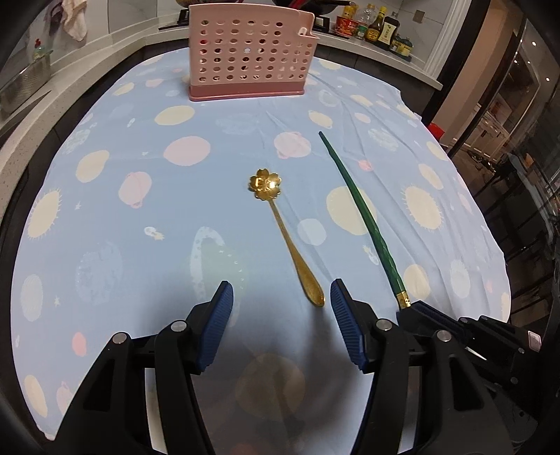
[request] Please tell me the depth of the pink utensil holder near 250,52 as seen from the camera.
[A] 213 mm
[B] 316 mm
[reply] [A]
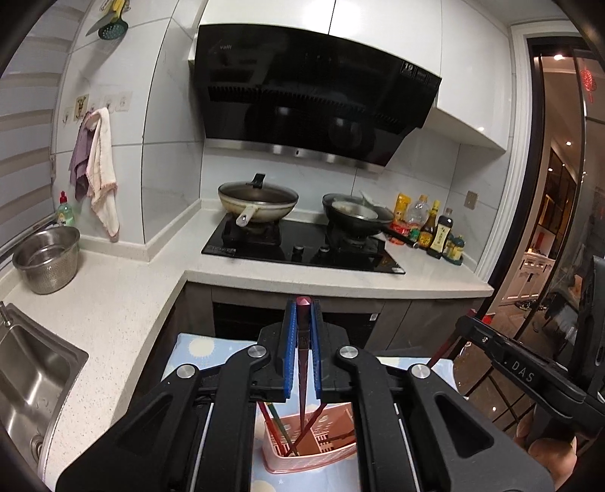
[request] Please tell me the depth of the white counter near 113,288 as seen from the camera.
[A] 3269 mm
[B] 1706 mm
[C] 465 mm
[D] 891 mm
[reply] [C]
